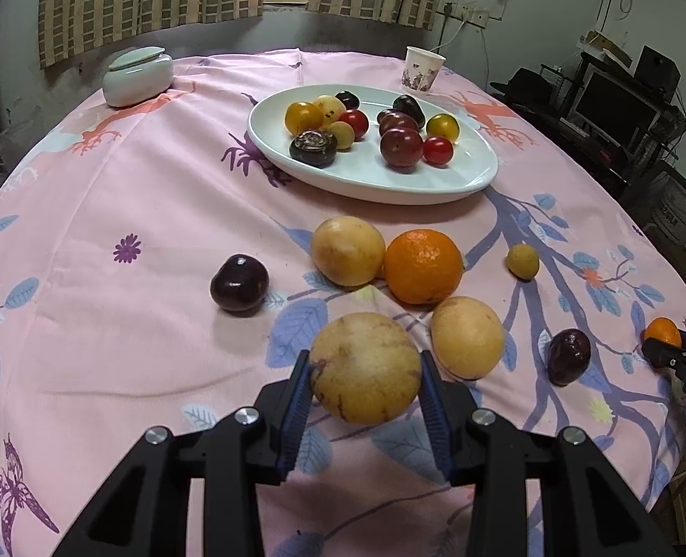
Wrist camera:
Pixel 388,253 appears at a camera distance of 175mm.
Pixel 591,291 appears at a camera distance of 214mm.
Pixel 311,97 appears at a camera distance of 334mm.
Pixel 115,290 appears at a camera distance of 166mm.
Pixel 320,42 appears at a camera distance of 936mm.
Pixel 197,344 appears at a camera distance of 153mm.
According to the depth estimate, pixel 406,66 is 450mm from the camera.
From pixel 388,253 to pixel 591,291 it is 201mm.
